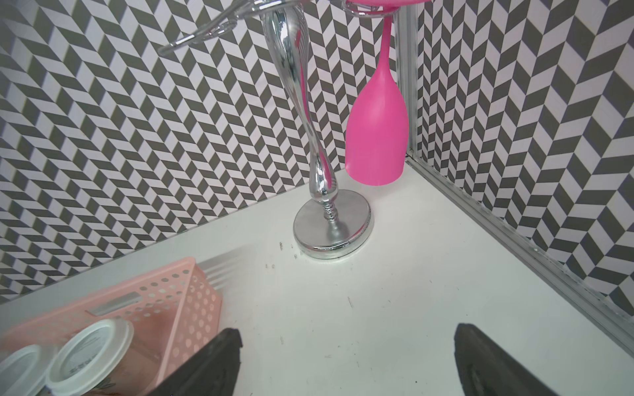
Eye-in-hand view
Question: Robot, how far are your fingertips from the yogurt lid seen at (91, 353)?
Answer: About 32.2 cm from the yogurt lid seen at (91, 353).

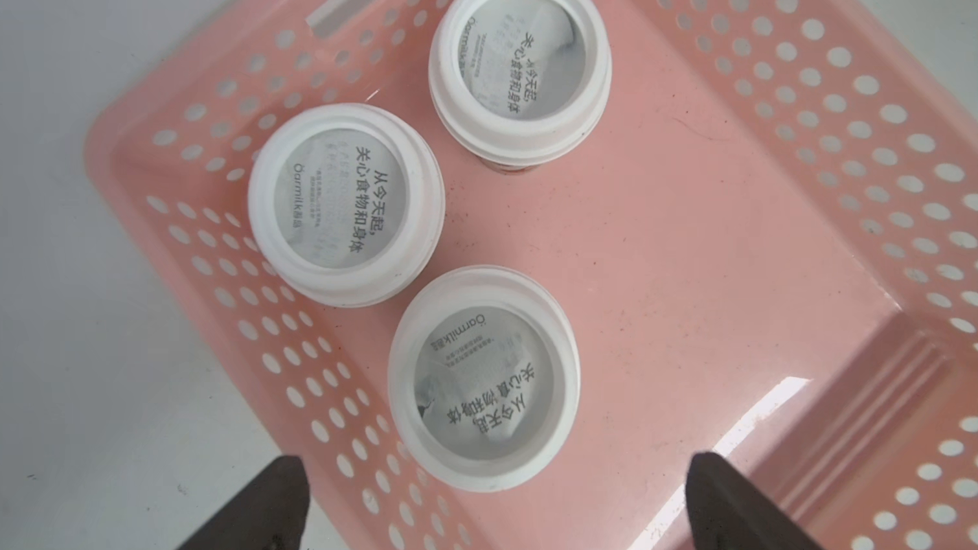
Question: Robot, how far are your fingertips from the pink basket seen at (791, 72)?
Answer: About 21.8 cm from the pink basket seen at (791, 72).

